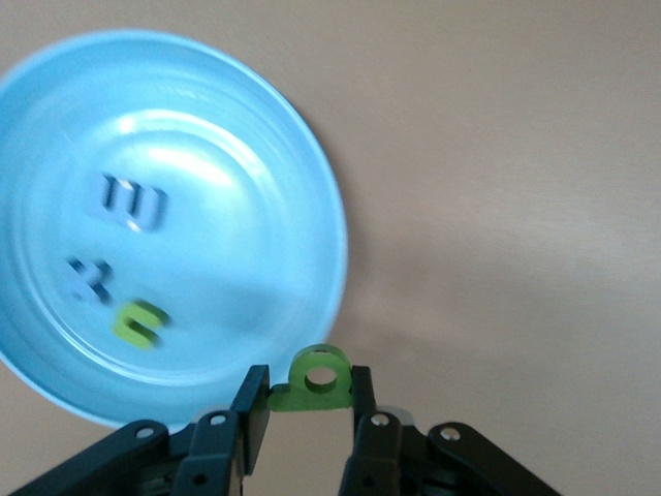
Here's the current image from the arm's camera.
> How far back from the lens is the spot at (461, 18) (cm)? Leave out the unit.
20.4
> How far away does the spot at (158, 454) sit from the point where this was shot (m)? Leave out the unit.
0.106
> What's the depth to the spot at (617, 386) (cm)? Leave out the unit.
23.4
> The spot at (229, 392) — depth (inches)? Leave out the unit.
8.5
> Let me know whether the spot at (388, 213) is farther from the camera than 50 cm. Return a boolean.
false
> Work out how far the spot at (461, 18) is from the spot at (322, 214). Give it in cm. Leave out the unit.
12.4
